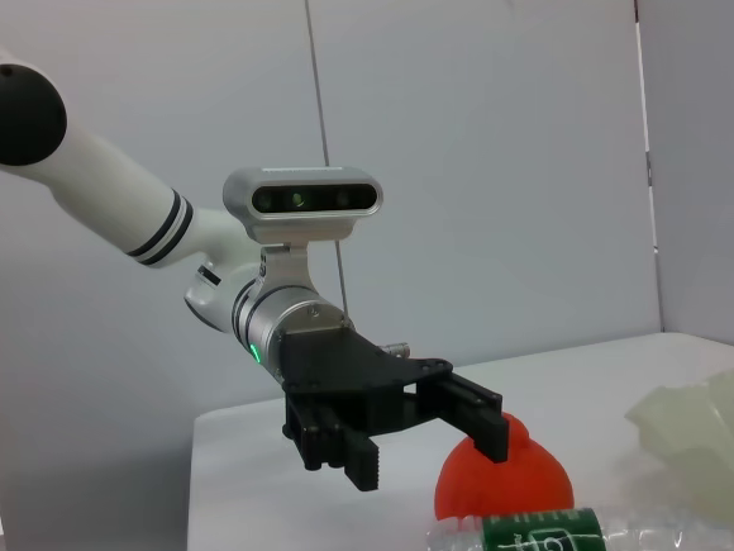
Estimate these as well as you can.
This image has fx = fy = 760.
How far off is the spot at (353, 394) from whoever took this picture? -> roughly 38.8 centimetres
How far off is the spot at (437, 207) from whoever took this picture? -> roughly 91.5 centimetres
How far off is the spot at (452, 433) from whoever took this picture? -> roughly 68.5 centimetres
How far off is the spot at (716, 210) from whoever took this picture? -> roughly 86.5 centimetres
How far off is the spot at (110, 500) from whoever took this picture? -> roughly 85.8 centimetres
